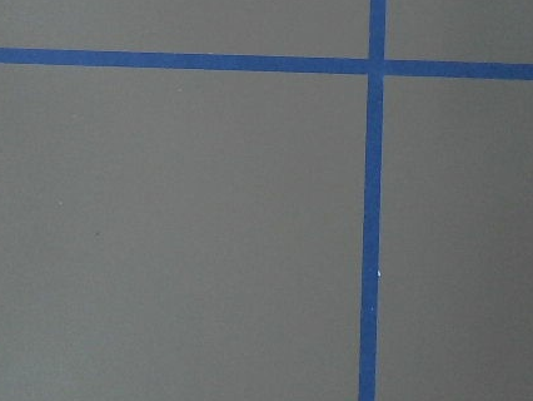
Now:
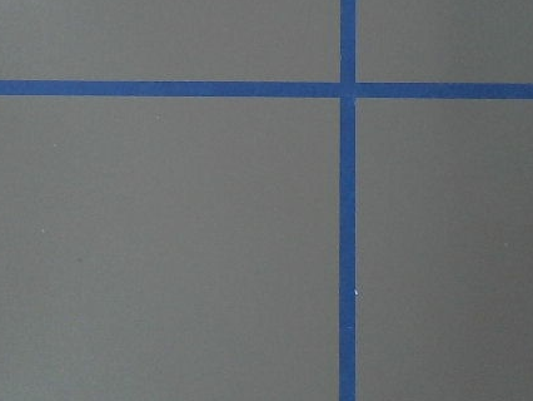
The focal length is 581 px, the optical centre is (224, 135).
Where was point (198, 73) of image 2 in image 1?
[222, 46]
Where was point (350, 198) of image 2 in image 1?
[375, 178]
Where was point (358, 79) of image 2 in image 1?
[387, 56]
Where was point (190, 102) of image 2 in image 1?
[213, 75]
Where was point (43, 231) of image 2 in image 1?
[59, 204]
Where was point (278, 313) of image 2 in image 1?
[298, 294]
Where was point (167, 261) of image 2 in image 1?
[185, 238]
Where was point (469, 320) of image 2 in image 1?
[494, 305]
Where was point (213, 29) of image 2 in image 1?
[238, 1]
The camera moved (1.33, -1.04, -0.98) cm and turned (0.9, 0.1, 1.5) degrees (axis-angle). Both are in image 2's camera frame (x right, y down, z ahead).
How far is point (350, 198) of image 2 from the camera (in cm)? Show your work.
In image 1: (375, 178)
Lens distortion: small
Corrected for the turn = (375, 178) rotated by (-0.9, -0.1, -1.5) degrees = (375, 183)
Disparity in x = 375 - 350 = 25 px
Pixels from centre = 375 - 224 = 151 px
Depth = (focal length × move right - pixels from centre × move ahead) / disparity = (581 × 1.33 - 151 × (-0.98)) / 25 = (772.73 - (-147.98)) / 25 = 920.71 / 25 = 36.8 cm
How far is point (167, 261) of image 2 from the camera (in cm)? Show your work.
In image 1: (185, 238)
Lens distortion: small
Corrected for the turn = (185, 238) rotated by (-0.9, -0.1, -1.5) degrees = (187, 248)
Disparity in x = 187 - 167 = 20 px
Pixels from centre = 187 - 224 = -37 px
Depth = (focal length × move right - pixels from centre × move ahead) / disparity = (581 × 1.33 - (-37) × (-0.98)) / 20 = (772.73 - 36.26) / 20 = 736.47 / 20 = 36.8 cm
